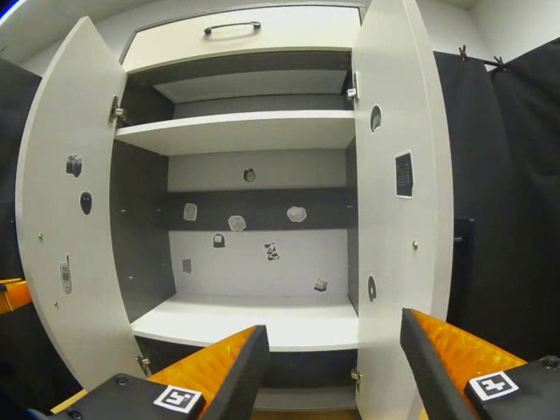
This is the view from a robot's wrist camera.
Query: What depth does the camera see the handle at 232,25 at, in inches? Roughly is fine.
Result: It's roughly 18 inches from the lens.
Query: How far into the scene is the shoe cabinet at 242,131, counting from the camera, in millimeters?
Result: Roughly 554 millimeters.
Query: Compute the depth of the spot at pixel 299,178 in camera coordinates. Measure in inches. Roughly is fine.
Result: The spot at pixel 299,178 sits about 31 inches away.
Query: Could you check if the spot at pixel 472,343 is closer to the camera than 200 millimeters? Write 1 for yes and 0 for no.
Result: 1
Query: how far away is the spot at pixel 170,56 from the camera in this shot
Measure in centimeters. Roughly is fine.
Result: It's about 47 centimeters away.
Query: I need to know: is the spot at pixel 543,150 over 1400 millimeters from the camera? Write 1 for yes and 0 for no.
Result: 0
